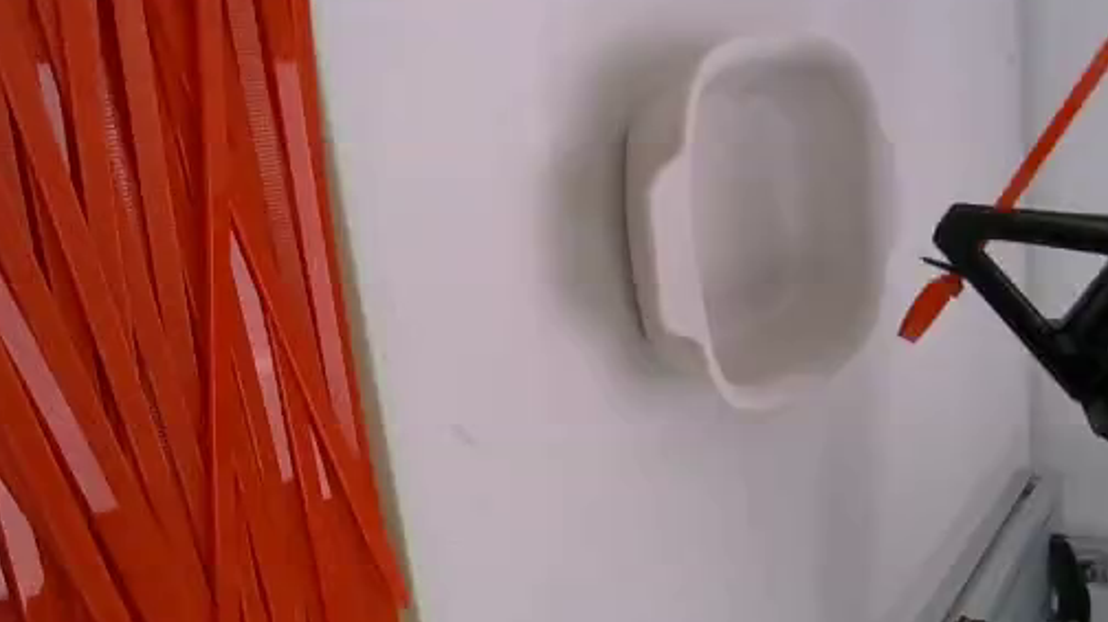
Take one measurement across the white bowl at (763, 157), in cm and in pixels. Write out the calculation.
True span ≈ 14.6 cm
Edge pixels: (759, 40), (759, 407)
Apparent span = 407 − 40 = 367 px
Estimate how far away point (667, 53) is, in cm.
35.5
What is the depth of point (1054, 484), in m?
0.855
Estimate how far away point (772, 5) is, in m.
0.425
